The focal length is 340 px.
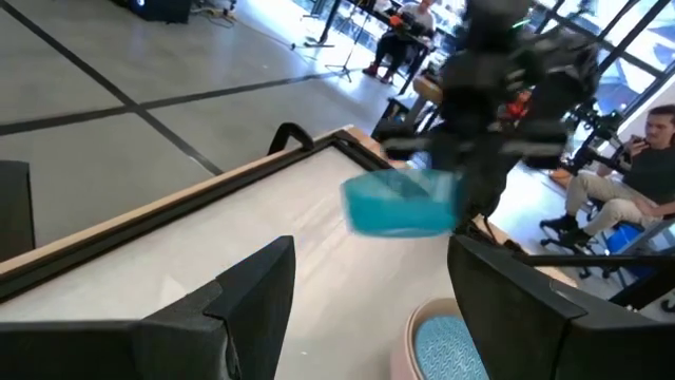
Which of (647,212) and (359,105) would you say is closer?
(647,212)

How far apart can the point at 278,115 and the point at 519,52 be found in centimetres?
257.6

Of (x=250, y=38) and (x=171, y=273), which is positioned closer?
(x=171, y=273)

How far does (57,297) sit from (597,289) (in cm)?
344.2

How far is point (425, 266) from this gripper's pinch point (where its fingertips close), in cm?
63.1

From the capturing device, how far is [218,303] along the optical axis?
6.4 centimetres

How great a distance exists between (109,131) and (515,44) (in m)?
2.044

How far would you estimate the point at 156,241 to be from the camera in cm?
46.9

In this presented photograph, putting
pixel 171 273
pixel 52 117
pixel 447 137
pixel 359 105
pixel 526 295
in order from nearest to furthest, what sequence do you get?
pixel 526 295
pixel 447 137
pixel 171 273
pixel 52 117
pixel 359 105

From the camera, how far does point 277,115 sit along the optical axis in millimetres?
2767

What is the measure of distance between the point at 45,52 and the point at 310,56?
2.839 metres

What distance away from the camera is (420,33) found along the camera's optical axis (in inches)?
156.75

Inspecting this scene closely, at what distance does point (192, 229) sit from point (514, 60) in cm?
47.0

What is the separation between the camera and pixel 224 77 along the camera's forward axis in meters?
2.874

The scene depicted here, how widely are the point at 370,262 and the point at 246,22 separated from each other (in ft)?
13.958

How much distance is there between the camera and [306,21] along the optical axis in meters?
4.714

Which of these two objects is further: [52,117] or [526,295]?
[52,117]

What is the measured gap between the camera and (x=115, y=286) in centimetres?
39.6

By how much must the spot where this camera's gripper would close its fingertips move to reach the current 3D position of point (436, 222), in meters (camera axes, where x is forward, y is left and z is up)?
(0.136, -0.059, -0.001)

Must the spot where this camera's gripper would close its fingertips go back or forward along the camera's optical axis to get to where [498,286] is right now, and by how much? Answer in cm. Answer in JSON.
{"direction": "back", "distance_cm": 3.2}

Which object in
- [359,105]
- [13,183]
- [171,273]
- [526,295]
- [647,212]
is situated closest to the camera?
[526,295]

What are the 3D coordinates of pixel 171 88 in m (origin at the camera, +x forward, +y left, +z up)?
(2.394, 1.193, 0.746)

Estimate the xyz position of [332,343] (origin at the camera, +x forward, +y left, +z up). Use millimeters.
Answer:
(471, 11, -207)

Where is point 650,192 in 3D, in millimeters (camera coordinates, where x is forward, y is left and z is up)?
(2651, -2432, 10)

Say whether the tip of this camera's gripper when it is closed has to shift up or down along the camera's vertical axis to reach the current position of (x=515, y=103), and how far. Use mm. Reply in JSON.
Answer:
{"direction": "up", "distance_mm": 106}

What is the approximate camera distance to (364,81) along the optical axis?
14.938 feet

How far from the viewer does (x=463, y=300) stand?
0.095 m
